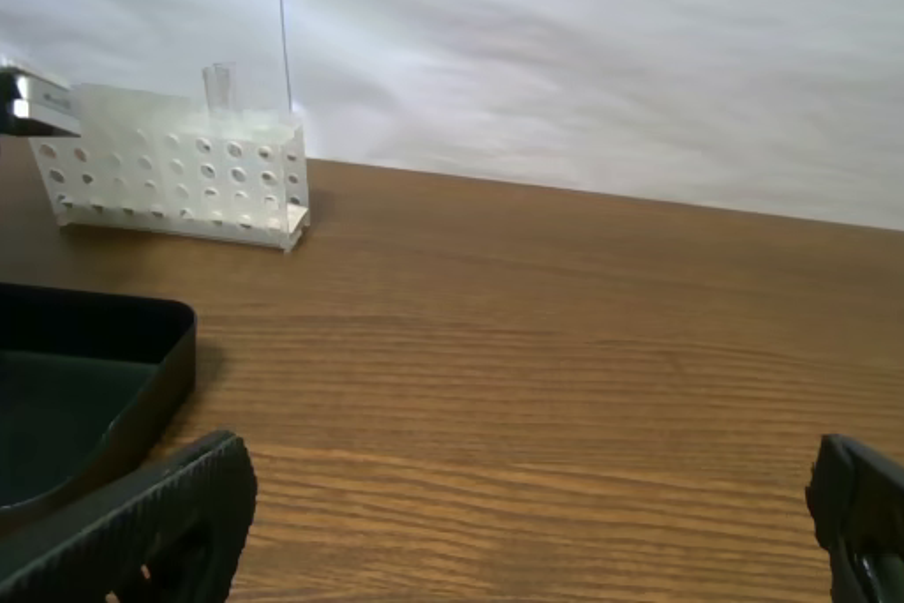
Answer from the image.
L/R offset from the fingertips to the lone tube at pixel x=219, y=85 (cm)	23.6 to the left
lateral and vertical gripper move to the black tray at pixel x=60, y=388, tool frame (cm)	25.5 to the left, 11.8 down
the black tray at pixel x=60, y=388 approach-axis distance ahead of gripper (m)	0.168
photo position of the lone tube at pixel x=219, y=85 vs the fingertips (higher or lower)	higher
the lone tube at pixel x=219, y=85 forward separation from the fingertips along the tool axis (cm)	36.7
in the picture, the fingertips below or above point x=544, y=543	above
